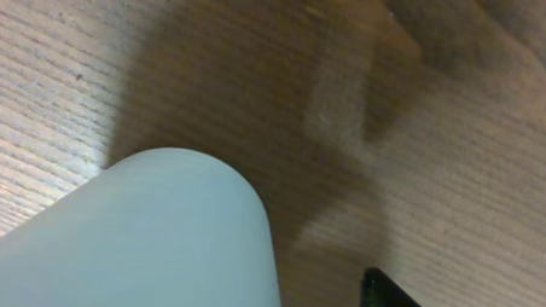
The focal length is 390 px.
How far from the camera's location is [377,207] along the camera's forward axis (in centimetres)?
12.7

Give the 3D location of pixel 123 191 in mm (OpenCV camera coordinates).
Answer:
(-33, 8, 87)

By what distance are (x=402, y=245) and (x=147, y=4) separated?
0.109 meters

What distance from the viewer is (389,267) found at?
0.137m

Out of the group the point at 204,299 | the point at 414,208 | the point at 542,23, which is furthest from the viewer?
the point at 414,208

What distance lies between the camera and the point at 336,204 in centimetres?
12.7

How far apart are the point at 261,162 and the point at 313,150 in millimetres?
16

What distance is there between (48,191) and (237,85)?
0.073 metres

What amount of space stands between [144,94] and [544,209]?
0.131 metres

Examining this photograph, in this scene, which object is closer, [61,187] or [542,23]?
[542,23]

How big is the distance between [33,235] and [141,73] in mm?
57

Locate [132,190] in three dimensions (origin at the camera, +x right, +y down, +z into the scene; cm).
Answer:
(-3.2, 0.8, 8.8)

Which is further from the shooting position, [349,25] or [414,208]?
[414,208]

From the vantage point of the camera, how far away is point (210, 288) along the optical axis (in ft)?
0.220

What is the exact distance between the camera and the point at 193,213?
86 mm

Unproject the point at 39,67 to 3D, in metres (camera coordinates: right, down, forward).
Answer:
(-0.068, -0.025, 0.113)

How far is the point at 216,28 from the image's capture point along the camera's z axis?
10.7 cm

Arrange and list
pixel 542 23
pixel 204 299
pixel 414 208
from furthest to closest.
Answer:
pixel 414 208 → pixel 542 23 → pixel 204 299

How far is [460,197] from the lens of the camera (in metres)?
0.125

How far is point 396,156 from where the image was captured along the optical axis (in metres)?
0.120

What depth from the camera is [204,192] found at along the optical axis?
98 millimetres

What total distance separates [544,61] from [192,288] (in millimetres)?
109
